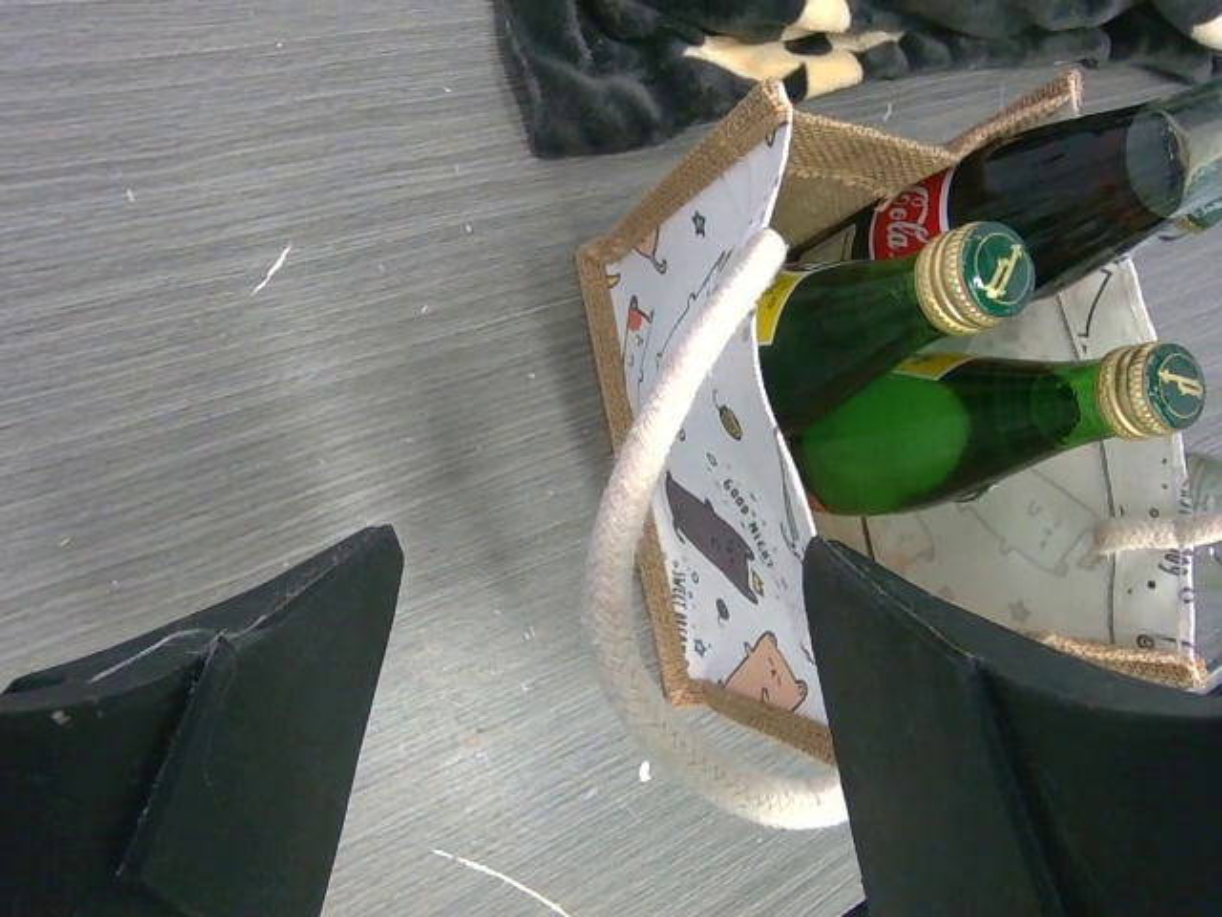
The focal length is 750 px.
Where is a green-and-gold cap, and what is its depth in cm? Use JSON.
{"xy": [974, 272], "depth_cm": 18.6}
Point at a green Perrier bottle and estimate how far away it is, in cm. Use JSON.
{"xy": [940, 428], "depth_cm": 26.5}
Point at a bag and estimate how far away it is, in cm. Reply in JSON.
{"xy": [1096, 583], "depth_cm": 27.9}
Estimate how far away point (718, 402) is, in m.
0.228
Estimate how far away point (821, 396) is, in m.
0.253
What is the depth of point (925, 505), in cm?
29.3
